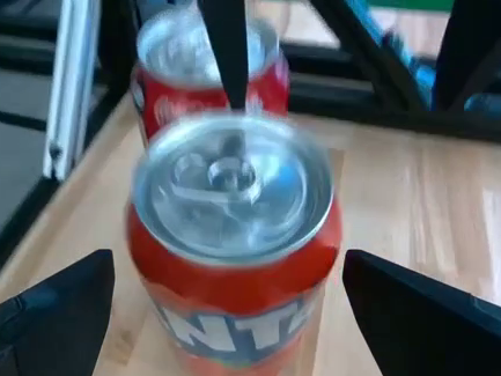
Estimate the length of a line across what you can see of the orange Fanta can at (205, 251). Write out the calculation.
Physical size ≈ 5.7 cm
Edge pixels: (130, 251), (338, 251)
Size in the image = 338 - 130 = 208 px
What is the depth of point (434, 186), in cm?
24.8
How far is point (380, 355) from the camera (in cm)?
9.1
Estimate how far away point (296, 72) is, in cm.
32.0
